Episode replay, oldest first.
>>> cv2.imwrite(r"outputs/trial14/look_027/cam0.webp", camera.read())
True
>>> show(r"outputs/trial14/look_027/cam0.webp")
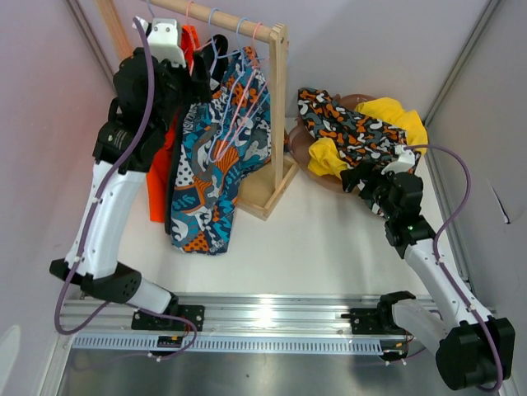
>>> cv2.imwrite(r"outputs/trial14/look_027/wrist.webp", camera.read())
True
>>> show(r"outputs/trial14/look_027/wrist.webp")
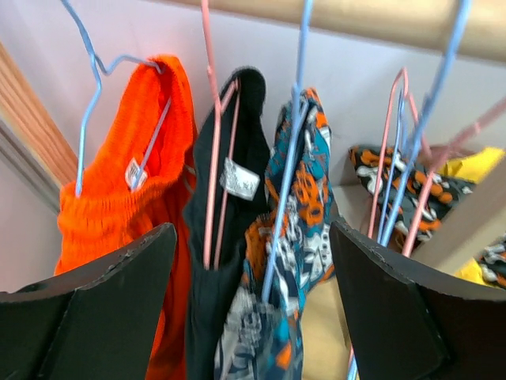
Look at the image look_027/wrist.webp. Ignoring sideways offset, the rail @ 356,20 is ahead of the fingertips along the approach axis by 3.3 inches.
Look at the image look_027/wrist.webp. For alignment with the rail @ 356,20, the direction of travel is right.
